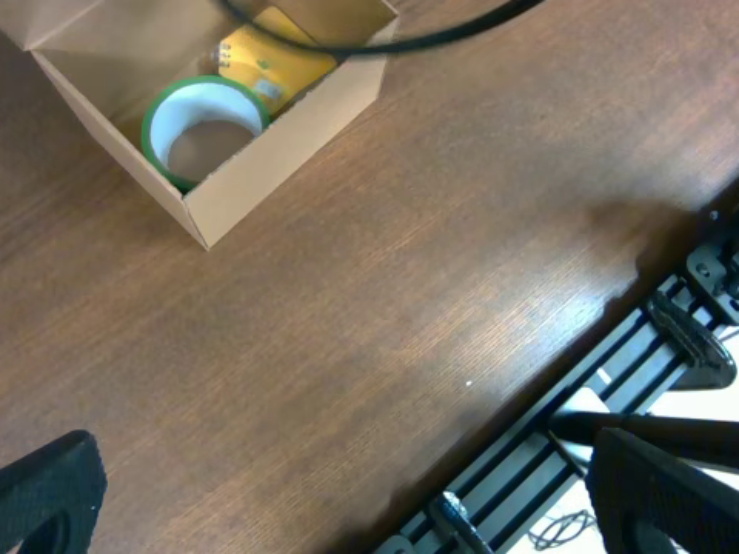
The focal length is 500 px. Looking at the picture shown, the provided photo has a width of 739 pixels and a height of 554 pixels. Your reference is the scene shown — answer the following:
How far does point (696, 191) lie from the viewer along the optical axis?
1.492 ft

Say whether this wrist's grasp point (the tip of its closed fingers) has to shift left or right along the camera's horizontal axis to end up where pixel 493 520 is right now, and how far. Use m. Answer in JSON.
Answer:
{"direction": "right", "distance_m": 0.090}

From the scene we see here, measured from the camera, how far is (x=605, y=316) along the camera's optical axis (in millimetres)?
414

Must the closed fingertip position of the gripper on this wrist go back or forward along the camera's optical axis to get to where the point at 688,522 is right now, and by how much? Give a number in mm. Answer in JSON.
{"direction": "back", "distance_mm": 25}

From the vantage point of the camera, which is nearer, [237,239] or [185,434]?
[185,434]

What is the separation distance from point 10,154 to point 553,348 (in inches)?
17.63

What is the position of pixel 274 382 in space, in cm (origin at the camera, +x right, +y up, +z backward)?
(-6.9, -7.7, -36.2)

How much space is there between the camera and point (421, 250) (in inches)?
15.83

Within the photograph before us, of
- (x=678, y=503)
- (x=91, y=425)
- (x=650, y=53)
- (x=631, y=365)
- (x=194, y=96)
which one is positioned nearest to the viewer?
(x=678, y=503)

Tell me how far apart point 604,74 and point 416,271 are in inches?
10.51

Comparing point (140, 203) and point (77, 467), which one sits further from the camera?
point (140, 203)

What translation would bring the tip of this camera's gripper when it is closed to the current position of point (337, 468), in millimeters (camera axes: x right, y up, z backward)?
(-19, -103, -261)

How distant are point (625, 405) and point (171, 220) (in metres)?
0.371

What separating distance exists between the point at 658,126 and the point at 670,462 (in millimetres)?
473

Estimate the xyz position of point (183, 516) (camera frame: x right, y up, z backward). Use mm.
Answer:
(-127, -163, -334)

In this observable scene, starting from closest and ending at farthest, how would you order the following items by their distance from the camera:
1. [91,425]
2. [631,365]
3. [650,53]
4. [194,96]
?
[91,425], [194,96], [631,365], [650,53]

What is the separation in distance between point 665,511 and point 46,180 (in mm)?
427

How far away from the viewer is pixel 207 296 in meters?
0.368

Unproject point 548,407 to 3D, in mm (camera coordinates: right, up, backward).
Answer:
(131, -95, -370)

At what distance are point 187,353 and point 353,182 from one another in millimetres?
184

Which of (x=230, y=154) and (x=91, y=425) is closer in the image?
(x=91, y=425)

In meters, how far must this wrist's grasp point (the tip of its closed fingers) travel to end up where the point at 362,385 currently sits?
0.280

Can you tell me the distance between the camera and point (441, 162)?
16.62 inches

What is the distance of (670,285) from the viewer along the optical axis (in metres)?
0.409

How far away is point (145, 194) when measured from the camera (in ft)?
1.241

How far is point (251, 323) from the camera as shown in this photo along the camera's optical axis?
1.211 ft

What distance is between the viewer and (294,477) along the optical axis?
0.350 metres
